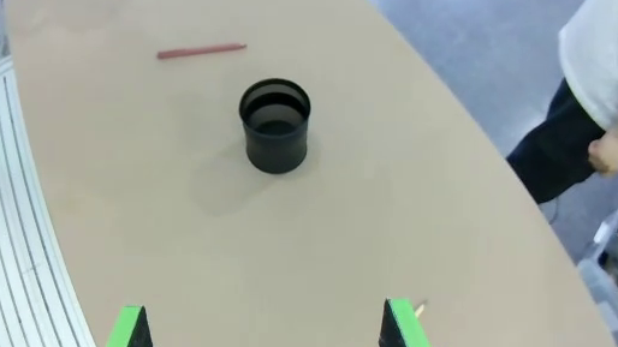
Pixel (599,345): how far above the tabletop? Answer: approx. 0.0 centimeters
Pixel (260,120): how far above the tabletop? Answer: approx. 2.6 centimeters
